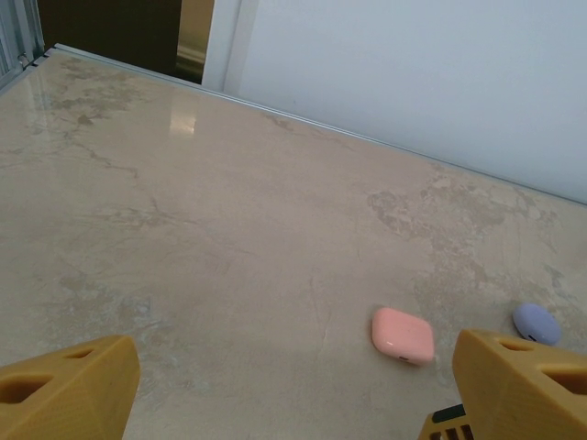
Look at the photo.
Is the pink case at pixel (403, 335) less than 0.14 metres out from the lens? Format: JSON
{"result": false}

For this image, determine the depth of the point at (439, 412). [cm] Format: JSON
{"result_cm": 22.4}

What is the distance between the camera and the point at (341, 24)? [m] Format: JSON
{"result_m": 0.552}

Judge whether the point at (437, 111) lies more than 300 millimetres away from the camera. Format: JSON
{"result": true}

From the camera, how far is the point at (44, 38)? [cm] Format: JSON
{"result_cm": 52.0}

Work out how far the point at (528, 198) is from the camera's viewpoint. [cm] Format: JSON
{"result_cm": 63.0}

